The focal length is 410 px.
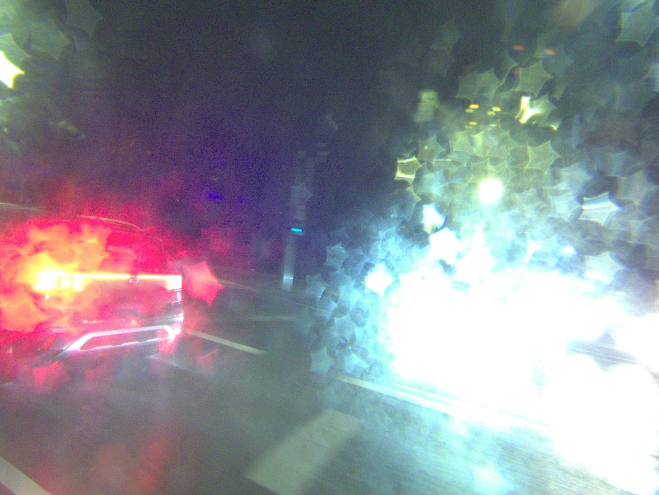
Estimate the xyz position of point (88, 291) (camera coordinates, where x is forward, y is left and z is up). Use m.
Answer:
(3.33, 1.96, -0.34)

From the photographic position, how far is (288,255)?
16.5m

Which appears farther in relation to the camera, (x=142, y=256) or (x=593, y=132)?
(x=142, y=256)

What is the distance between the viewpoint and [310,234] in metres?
62.9

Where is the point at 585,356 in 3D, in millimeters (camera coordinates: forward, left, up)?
(11811, -7569, -3099)

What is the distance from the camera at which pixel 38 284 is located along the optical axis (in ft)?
10.9

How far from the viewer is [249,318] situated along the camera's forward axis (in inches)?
339

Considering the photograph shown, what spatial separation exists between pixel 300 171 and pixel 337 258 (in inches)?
1900

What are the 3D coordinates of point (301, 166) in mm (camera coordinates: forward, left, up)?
(16752, 1141, 3185)

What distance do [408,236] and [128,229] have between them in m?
61.3

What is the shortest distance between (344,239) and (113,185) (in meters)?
40.9

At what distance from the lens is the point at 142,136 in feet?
86.0

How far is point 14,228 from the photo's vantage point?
4.00 meters

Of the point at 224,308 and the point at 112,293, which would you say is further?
the point at 224,308

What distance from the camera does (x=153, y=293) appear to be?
390 cm

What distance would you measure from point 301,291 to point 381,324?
6.66 m

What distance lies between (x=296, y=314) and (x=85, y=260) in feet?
23.6

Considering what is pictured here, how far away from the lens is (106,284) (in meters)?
3.46

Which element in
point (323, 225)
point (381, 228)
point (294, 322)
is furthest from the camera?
point (381, 228)

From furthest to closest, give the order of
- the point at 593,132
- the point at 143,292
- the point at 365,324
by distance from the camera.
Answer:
the point at 365,324 → the point at 143,292 → the point at 593,132

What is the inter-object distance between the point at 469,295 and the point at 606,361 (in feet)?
27.9

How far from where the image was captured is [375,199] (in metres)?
79.3
